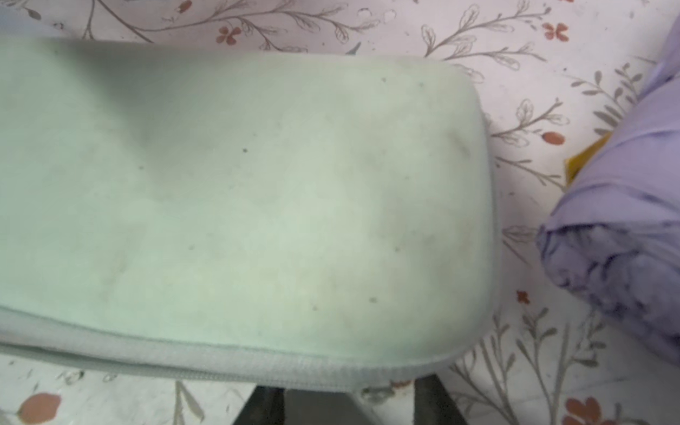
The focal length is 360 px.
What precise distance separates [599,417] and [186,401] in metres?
0.112

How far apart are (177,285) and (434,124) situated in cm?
8.3

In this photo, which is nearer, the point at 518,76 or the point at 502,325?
the point at 502,325

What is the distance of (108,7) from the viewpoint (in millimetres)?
181

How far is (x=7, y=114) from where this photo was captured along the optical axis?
4.45 inches

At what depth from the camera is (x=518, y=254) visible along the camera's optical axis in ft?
0.382

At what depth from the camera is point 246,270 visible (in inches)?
3.51

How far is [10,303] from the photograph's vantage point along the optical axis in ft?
0.286

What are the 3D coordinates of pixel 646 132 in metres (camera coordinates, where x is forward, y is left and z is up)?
(0.088, -0.077, 0.019)

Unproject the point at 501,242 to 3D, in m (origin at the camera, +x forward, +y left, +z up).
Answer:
(0.117, -0.052, -0.009)

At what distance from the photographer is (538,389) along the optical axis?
0.333 feet

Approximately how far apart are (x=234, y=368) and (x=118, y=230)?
0.145ft

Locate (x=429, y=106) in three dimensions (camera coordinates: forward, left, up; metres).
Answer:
(0.114, -0.029, 0.032)

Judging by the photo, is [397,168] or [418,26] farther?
[418,26]

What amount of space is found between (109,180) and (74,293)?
0.029 metres

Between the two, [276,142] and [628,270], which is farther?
[276,142]

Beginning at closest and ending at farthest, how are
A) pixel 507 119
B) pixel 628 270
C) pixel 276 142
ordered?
pixel 628 270 < pixel 276 142 < pixel 507 119

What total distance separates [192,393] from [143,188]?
5.5 cm

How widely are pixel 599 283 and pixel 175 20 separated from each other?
0.647ft

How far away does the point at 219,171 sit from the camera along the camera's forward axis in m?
0.101

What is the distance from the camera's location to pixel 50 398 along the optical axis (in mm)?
109

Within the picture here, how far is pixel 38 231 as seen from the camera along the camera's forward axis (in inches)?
3.72

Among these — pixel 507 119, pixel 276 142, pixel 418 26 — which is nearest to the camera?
pixel 276 142
